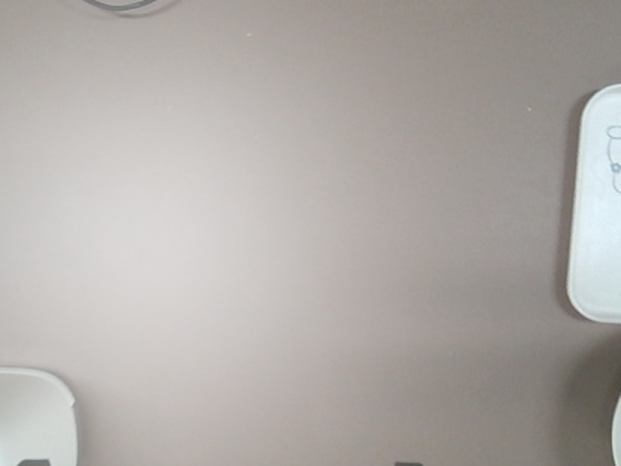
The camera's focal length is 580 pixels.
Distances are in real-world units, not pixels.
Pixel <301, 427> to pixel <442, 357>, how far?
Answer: About 15.4 cm.
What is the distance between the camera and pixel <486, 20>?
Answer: Depth: 58.0 cm.
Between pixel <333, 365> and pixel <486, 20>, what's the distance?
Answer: About 36.0 cm, straight-line.
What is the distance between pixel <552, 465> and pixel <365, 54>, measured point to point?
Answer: Around 43.9 cm.
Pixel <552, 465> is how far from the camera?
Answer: It's roughly 57.0 cm from the lens.
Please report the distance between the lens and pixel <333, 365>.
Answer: Maybe 56.7 cm.
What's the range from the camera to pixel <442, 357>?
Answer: Looks like 56.9 cm.
